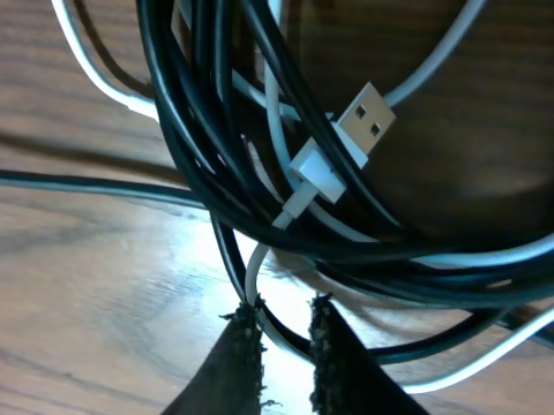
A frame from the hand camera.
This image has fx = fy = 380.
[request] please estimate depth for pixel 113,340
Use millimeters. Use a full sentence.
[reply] Pixel 113,340 is at a depth of 135 mm.
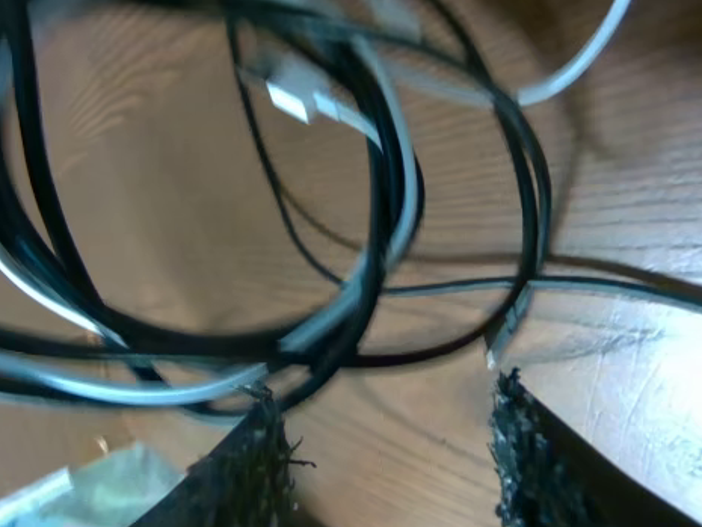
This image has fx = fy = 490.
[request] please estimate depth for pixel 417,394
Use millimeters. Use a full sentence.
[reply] Pixel 417,394 is at a depth of 260 mm.
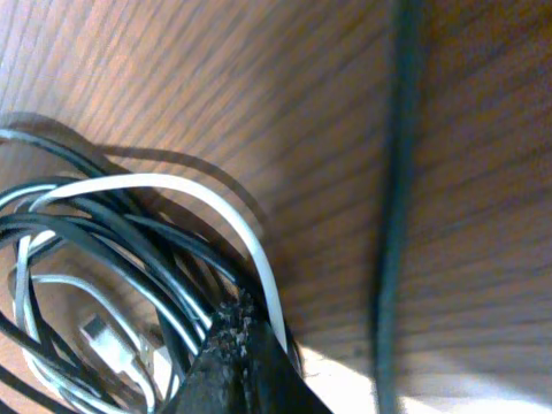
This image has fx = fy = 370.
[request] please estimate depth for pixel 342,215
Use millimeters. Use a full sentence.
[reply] Pixel 342,215 is at a depth of 76 mm.
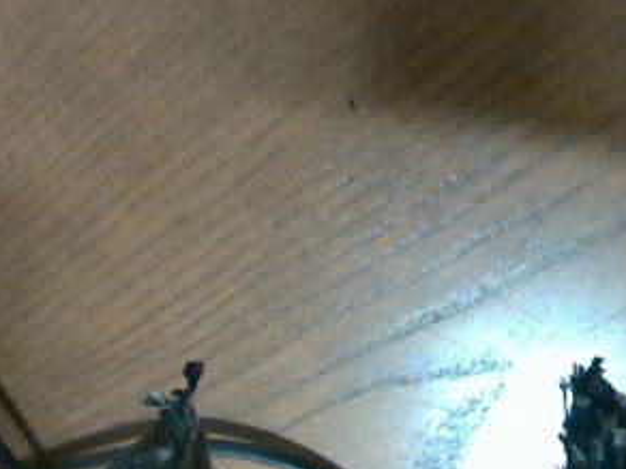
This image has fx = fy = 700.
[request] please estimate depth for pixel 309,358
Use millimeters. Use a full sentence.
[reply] Pixel 309,358 is at a depth of 187 mm.
